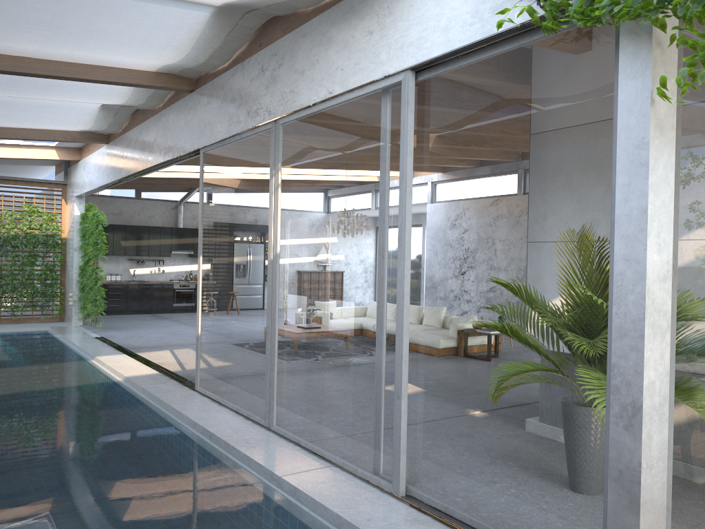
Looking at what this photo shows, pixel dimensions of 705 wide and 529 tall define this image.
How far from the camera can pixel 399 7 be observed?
3.95 m

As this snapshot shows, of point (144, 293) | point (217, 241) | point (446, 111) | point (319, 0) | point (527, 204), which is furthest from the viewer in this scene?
point (144, 293)

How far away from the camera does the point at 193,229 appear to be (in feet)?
55.0

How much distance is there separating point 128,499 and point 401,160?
280 centimetres

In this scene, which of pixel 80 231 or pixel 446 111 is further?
pixel 80 231

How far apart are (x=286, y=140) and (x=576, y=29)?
2806mm

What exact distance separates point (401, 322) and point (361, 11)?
220 centimetres

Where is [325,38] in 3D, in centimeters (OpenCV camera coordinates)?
(-21, -174, 470)

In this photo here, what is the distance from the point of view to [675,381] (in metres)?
2.82

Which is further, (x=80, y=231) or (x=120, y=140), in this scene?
(x=80, y=231)

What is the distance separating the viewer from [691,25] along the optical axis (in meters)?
2.35

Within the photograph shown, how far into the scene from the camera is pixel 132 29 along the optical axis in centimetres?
542

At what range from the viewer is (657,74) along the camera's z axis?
258 cm

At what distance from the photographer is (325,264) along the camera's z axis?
468 cm

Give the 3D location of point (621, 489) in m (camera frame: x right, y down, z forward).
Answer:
(1.16, 0.97, 2.64)

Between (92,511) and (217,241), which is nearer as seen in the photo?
(92,511)

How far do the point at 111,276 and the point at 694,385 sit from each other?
15.0 m

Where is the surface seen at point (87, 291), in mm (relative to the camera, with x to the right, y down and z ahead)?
(-5431, 558, 12526)

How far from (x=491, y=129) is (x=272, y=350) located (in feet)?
9.45

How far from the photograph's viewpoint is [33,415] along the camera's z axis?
594 centimetres

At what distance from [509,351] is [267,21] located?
3.89m

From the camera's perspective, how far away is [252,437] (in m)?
5.14

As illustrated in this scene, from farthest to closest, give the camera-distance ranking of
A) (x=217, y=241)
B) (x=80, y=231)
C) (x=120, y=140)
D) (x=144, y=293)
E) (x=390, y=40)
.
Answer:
(x=144, y=293) > (x=80, y=231) > (x=120, y=140) > (x=217, y=241) > (x=390, y=40)
